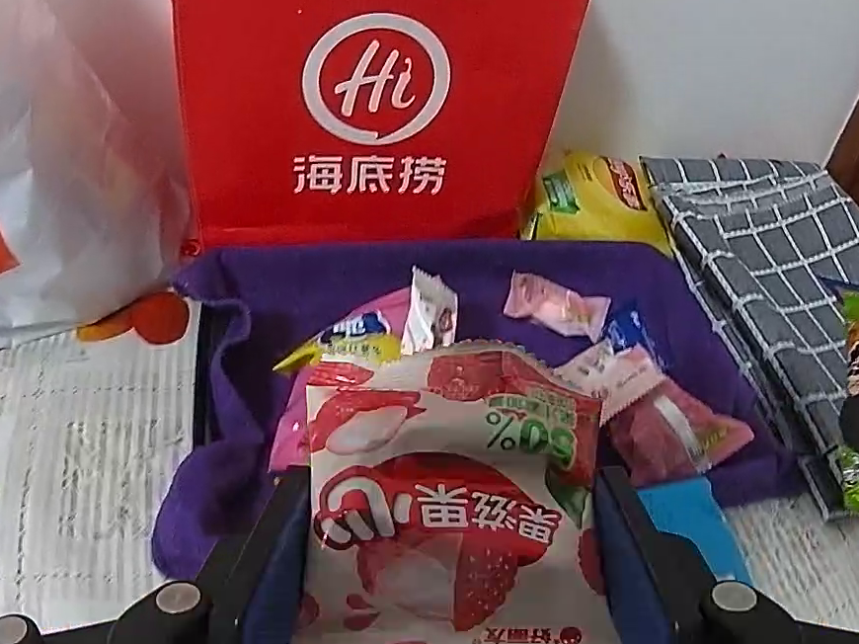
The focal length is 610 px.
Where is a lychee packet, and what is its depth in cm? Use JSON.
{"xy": [450, 564], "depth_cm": 9.7}
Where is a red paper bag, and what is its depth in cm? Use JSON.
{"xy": [378, 29], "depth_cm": 29.3}
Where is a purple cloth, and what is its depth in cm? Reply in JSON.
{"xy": [269, 296], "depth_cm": 38.4}
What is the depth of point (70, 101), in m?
0.271
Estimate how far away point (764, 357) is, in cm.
37.5
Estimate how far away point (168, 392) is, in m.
0.333
